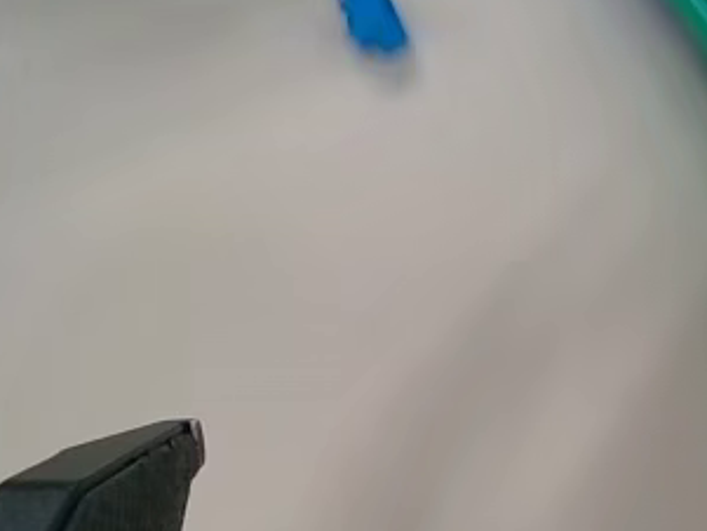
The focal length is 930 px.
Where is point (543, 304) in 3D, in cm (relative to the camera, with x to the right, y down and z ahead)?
(4.7, 1.0, 22.9)

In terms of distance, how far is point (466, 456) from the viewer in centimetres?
20.3

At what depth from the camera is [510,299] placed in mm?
231

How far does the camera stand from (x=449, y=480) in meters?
0.200

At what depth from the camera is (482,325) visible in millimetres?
226

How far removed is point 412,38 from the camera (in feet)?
0.991

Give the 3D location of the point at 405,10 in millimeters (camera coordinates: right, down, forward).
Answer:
(18, -82, 313)

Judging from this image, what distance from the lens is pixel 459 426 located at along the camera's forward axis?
20.9cm

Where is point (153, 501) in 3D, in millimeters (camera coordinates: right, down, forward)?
(-19, 23, 90)

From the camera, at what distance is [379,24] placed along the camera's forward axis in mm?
291

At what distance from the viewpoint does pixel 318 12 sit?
1.035 ft

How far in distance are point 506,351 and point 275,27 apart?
14.5cm

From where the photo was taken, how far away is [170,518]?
96mm
